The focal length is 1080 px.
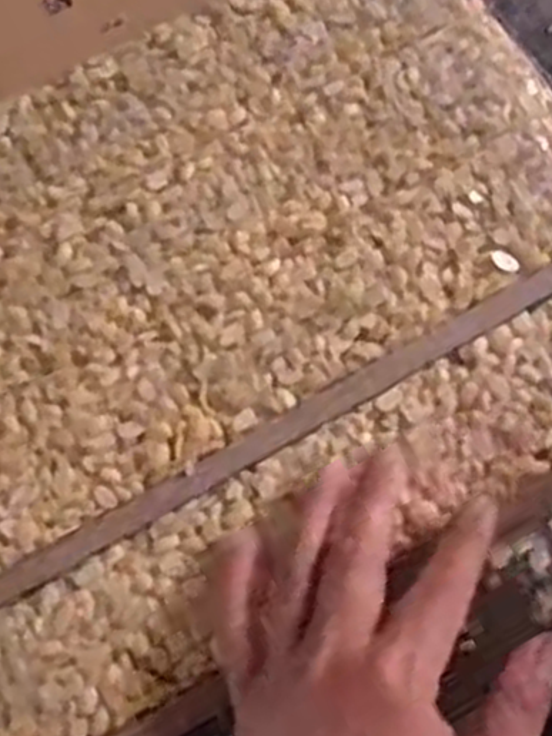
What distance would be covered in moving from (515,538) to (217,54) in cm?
25.7

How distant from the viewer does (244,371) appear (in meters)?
0.46

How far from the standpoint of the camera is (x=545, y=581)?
1.525 feet

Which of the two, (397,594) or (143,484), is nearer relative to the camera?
(397,594)

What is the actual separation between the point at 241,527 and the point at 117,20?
0.29 metres

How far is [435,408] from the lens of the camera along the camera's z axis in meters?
0.45

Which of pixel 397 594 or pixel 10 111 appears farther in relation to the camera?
pixel 10 111

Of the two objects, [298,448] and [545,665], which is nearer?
[545,665]

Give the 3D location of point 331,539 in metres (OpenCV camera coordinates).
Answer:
(0.021, 0.064, 0.412)

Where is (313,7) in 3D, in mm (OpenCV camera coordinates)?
(18, -171, 501)

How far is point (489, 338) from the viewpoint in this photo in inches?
17.94

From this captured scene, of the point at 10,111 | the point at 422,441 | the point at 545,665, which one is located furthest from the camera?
the point at 10,111

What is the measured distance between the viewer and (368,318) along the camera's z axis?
459mm

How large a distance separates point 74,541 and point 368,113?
22.7 centimetres

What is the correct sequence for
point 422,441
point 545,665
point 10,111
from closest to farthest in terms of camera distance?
point 545,665, point 422,441, point 10,111

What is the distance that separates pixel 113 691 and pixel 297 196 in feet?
0.72

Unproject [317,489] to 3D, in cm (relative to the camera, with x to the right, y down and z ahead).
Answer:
(1.7, 4.8, 43.7)

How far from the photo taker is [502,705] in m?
0.38

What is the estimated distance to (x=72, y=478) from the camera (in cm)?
44.9

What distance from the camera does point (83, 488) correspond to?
44.8cm

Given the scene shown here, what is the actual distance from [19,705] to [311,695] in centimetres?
12.3

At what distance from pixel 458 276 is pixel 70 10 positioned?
0.882ft

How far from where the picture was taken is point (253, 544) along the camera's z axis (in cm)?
42.9
